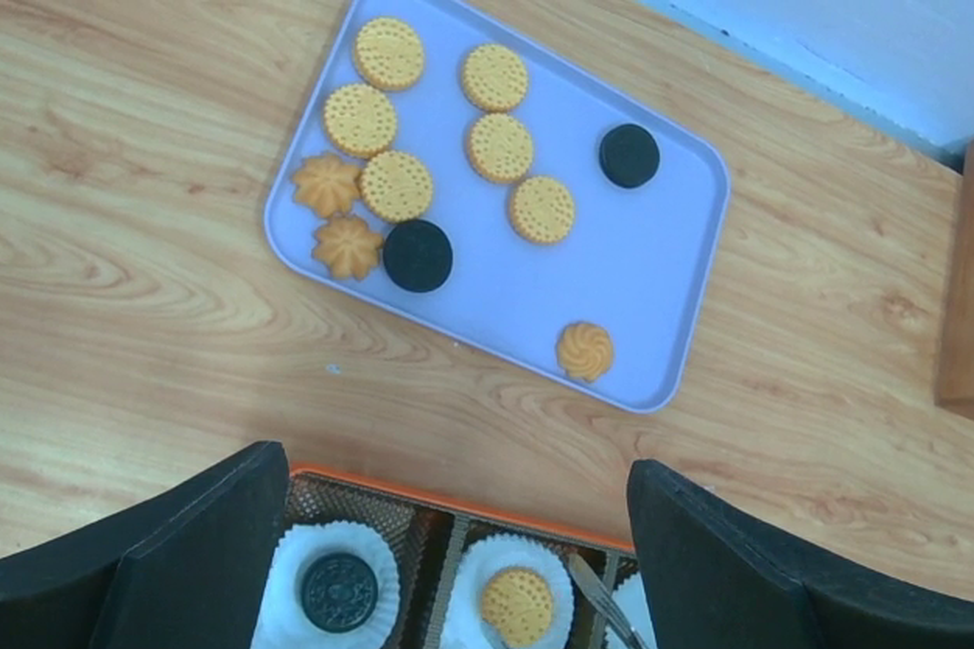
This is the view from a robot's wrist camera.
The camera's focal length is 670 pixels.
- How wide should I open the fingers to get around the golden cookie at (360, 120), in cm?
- 4.8 cm
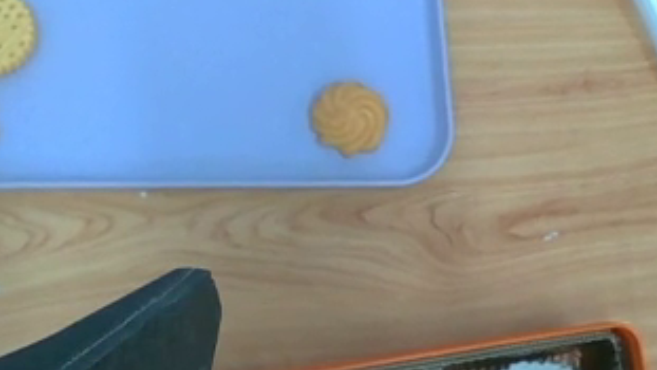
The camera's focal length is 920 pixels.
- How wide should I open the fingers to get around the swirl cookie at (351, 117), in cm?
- 4.1 cm
